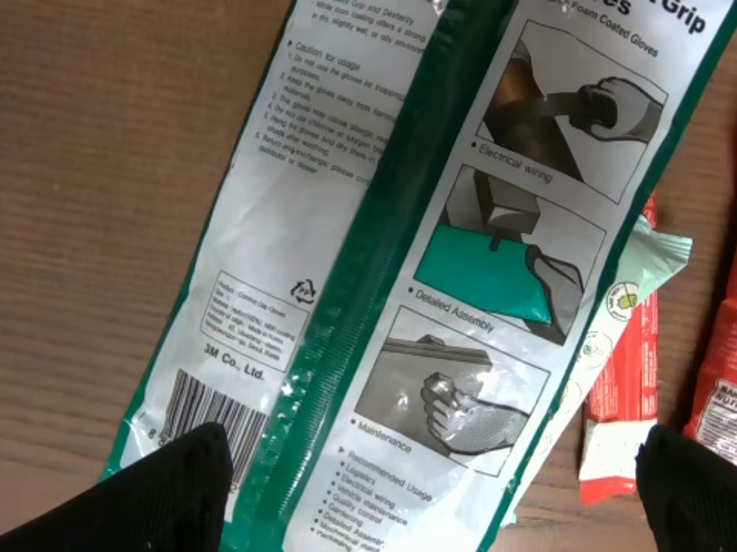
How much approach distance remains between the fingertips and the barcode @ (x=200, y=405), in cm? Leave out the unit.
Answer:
5.7
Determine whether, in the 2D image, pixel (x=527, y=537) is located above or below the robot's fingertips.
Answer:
below
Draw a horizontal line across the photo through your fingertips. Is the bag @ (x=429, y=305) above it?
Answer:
yes
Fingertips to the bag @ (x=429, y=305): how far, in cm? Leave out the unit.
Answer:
6.0
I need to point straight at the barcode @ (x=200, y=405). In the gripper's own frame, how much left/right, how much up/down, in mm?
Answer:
left by 75 and down by 37
